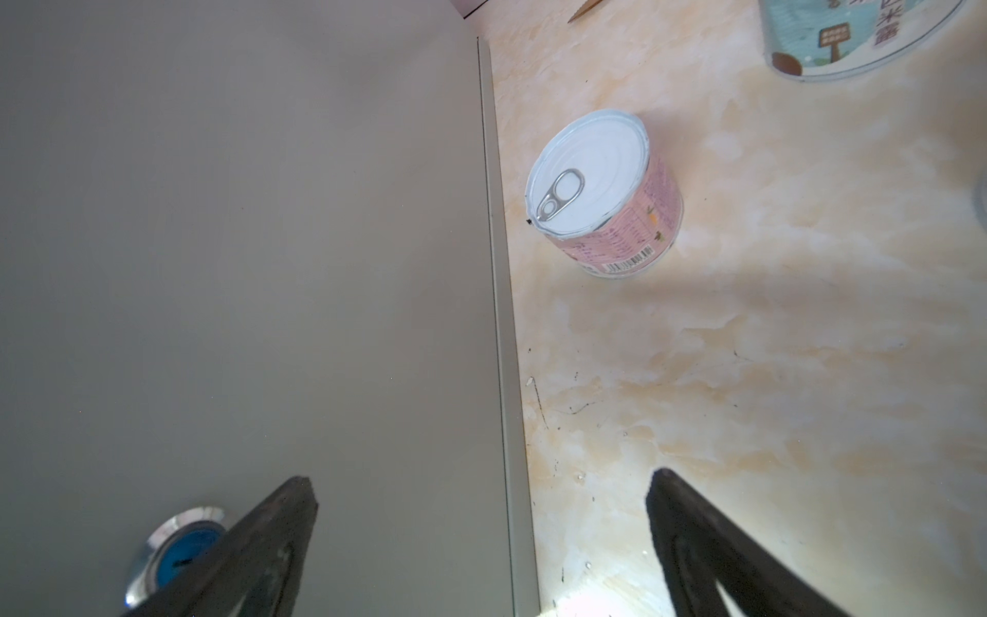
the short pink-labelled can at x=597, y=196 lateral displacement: 7 centimetres to the right
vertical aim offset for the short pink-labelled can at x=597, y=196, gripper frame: 5 centimetres up
